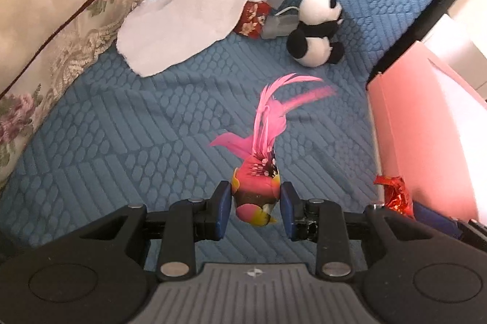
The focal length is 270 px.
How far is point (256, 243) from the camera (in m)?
0.213
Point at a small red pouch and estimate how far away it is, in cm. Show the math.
Position in the image: (253, 16)
Edges: (241, 13), (263, 23)
Apparent span = √((263 − 241)² + (23 − 13)²) = 24 px
True span ≈ 3.1 cm
Distance from the camera = focal length × true span / apparent span = 270 × 3.1 / 24 = 34.9 cm
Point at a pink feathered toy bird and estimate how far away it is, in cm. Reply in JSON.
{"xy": [257, 179], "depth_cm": 14.5}
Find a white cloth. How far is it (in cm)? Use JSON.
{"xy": [168, 29], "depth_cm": 29.2}
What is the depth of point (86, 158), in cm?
18.8
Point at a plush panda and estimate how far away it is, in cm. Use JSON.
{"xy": [310, 46], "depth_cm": 33.6}
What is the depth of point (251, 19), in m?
0.334
